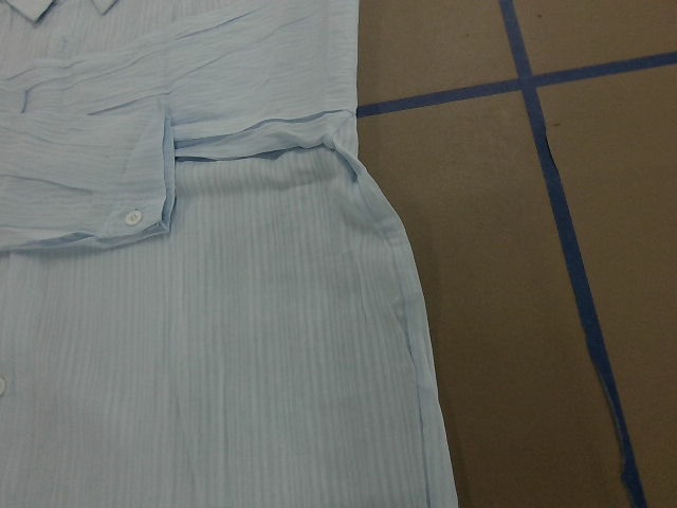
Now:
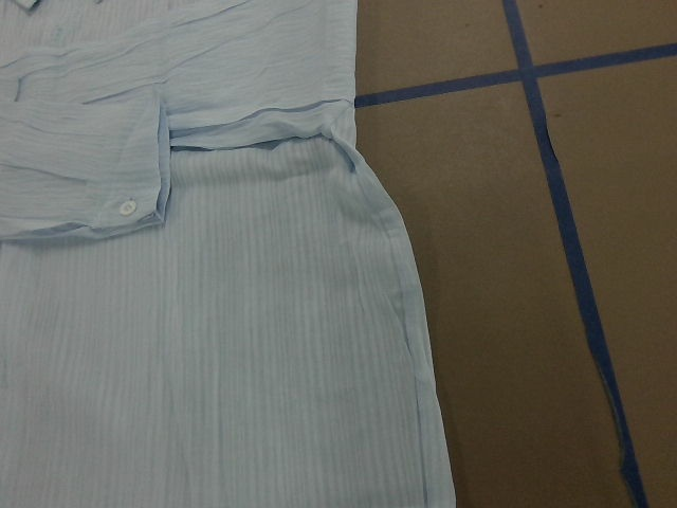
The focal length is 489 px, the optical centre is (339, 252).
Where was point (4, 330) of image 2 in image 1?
[13, 339]
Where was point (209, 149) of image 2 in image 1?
[214, 160]
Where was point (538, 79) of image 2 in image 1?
[538, 89]
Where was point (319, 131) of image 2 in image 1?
[322, 141]
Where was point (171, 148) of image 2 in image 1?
[176, 159]
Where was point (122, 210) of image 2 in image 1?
[128, 220]
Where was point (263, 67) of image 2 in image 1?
[266, 77]
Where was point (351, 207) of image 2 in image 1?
[354, 217]
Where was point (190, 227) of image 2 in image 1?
[195, 236]
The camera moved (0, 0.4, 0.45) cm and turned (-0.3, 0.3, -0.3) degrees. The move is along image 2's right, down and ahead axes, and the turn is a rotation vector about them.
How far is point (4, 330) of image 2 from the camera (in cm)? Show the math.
Same point in image 1: (13, 339)
Lens distortion: small
Without the rotation = (13, 339) rotated by (0.3, -0.3, 0.3) degrees = (9, 335)
Shift in x = 9 - 4 = 5 px, too small to triangulate
Estimated depth: about 33.1 cm
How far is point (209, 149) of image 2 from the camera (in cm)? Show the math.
Same point in image 1: (214, 160)
Lens distortion: small
Without the rotation = (214, 160) rotated by (0.3, -0.3, 0.3) degrees = (212, 157)
Shift in y = 157 - 149 = 8 px, too small to triangulate
Estimated depth: about 36.0 cm
